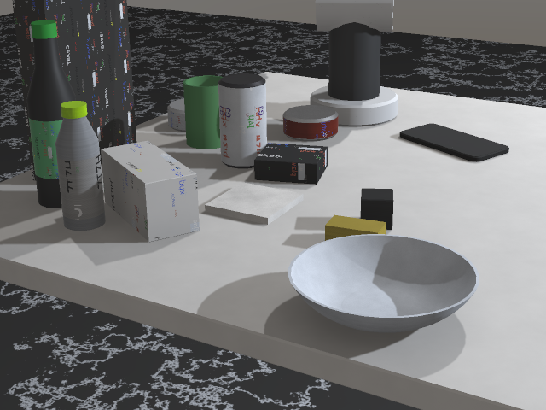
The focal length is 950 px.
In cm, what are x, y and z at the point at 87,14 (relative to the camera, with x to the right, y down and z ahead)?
(-25.1, -25.7, 128.0)

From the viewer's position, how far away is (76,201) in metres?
1.124

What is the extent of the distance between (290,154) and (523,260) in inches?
14.93

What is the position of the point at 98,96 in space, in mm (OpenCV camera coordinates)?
(-245, -152, 1332)

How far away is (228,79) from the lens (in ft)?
4.302

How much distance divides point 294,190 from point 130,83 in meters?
0.324

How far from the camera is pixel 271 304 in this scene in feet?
3.142

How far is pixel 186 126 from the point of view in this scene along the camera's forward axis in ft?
4.682

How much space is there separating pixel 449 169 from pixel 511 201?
13.4 centimetres

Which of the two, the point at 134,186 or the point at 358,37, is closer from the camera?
the point at 134,186

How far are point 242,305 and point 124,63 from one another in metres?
0.556

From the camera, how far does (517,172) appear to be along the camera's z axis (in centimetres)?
130.3

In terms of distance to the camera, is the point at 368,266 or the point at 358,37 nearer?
the point at 368,266

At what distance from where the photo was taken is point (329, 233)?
108.5 centimetres

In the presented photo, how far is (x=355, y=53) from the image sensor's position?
4.897 feet

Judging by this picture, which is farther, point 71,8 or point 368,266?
point 71,8

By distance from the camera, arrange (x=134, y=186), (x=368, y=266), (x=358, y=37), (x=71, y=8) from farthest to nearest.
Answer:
(x=358, y=37) → (x=71, y=8) → (x=134, y=186) → (x=368, y=266)

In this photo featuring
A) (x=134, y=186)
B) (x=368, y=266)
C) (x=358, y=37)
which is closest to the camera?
(x=368, y=266)

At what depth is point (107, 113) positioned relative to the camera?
135.9 cm

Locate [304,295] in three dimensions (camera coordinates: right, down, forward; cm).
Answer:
(2.9, 8.4, 88.6)

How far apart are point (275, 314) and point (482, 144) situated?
580mm

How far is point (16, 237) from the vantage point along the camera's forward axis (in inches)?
44.25

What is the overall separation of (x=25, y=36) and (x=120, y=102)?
20.2 centimetres
